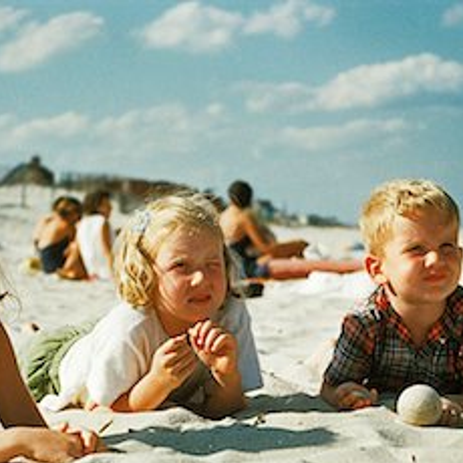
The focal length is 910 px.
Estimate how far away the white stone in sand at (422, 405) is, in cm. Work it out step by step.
Edge pixels: (395, 405), (443, 405)
True size ≈ 17.3 cm
Size in the image = 443 − 395 = 48 px
Depth = focal length × true size ÷ size in the image = 910 × 17.3 ÷ 48 = 328.0 cm
